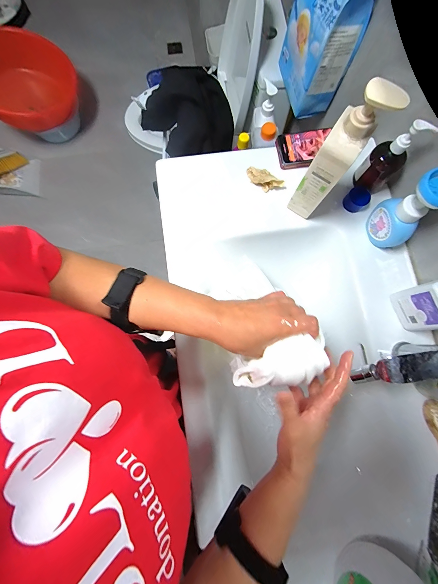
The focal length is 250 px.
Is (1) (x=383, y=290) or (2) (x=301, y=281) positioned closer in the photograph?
(1) (x=383, y=290)

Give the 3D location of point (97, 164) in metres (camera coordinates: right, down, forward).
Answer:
(-0.708, -0.744, 1.487)

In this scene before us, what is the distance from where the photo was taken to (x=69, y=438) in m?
0.178

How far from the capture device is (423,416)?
485 millimetres

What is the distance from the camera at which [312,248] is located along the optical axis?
1.996 ft

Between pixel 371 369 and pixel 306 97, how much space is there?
28.62 inches

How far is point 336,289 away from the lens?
59.8cm

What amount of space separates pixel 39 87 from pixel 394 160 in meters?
1.793

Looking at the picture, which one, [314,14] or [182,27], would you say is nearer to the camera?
[314,14]

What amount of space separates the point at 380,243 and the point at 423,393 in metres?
0.305

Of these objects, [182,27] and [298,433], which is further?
[182,27]

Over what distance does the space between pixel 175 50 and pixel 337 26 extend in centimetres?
152.6

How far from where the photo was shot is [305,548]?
46.5cm

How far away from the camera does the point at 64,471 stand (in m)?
0.173

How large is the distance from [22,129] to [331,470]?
196.1 centimetres

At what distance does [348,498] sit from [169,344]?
0.488m

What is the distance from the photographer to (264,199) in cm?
57.1

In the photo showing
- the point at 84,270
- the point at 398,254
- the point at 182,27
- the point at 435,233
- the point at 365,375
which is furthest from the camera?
the point at 182,27

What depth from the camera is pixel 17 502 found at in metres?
0.148

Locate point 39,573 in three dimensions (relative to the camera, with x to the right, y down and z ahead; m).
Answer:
(-0.094, 0.147, 0.133)

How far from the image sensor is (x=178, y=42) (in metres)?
1.591

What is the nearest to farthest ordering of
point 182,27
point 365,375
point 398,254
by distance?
point 365,375 → point 398,254 → point 182,27

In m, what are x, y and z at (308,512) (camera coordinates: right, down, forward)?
(0.174, 0.431, 0.498)
